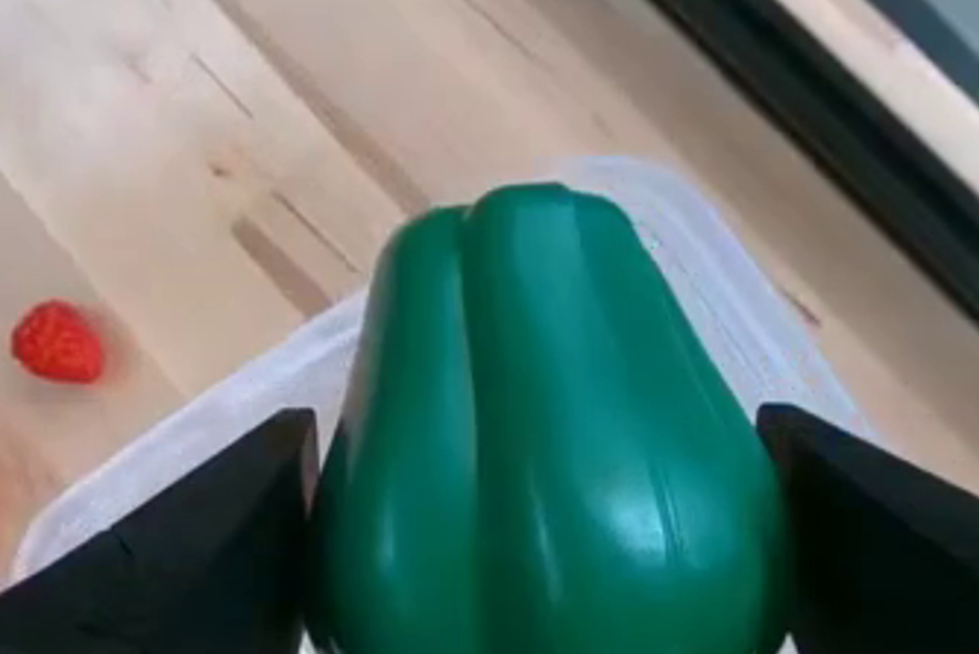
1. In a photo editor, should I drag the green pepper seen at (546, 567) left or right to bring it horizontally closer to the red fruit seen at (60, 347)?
left
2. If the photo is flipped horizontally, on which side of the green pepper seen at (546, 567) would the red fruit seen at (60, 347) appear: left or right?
right
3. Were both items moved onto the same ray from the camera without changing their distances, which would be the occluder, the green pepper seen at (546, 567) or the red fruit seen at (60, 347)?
the green pepper
